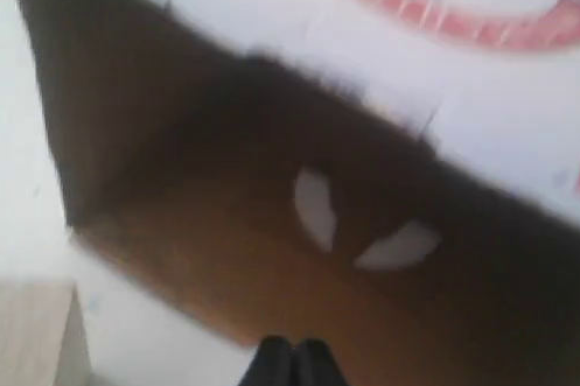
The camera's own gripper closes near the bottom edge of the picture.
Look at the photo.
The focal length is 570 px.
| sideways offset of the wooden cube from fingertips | Left by 0.085 metres. |
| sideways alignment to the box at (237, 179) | Left by 0.028 metres. |
